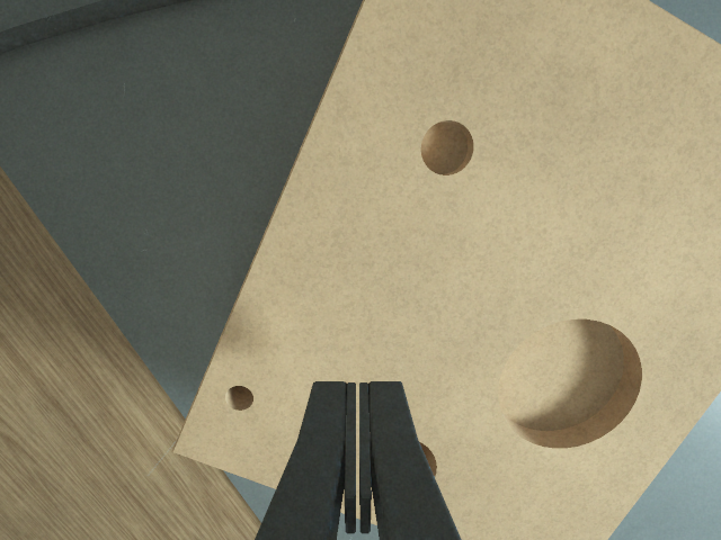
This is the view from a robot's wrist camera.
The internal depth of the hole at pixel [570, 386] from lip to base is 9 mm.
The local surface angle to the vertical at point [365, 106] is 90°.
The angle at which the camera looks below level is 75°.
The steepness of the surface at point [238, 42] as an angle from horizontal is 0°.
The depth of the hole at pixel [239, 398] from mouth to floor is 9 mm.
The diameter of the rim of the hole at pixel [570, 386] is 45 mm.
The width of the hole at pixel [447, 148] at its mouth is 14 mm.
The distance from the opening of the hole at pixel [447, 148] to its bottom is 6 mm.
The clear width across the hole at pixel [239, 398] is 8 mm.
